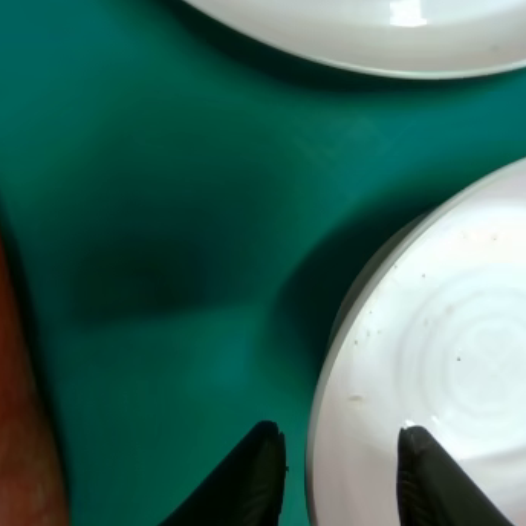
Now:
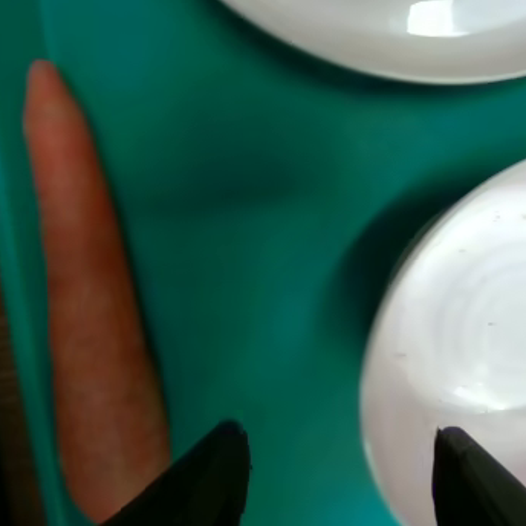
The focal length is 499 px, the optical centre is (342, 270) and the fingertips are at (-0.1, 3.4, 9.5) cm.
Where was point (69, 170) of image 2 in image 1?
out of view
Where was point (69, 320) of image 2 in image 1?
out of view
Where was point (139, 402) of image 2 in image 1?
[23, 475]
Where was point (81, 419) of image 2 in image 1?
out of view
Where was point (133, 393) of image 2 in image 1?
[14, 462]
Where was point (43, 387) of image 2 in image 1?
out of view
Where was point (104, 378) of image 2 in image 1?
out of view
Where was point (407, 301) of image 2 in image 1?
[364, 334]
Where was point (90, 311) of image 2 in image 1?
out of view
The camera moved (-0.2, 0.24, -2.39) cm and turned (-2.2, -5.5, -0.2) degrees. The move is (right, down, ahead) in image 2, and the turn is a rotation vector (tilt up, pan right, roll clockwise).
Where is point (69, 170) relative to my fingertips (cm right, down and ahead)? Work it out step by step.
Same point in image 1: out of view, so can't triangulate
Depth: about 12.8 cm
Right of the camera = (x - centre x) * depth / focal length = (69 - 342) * 12.8 / 499 = -7.0 cm
Down from the camera = (y - centre y) * depth / focal length = (170 - 270) * 12.8 / 499 = -2.6 cm
Offset = (right, down, depth) - fingertips = (-7.0, -2.6, 12.8) - (-0.1, 3.4, 9.5) = (-6.9, -6.0, 3.3) cm
Between the fingers? no
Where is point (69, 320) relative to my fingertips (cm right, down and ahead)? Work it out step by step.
Same point in image 1: out of view, so can't triangulate
Depth: about 13.0 cm
Right of the camera = (x - centre x) * depth / focal length = (69 - 342) * 13.0 / 499 = -7.1 cm
Down from the camera = (y - centre y) * depth / focal length = (320 - 270) * 13.0 / 499 = 1.3 cm
Offset = (right, down, depth) - fingertips = (-7.1, 1.3, 13.0) - (-0.1, 3.4, 9.5) = (-7.0, -2.1, 3.5) cm
Between the fingers? no
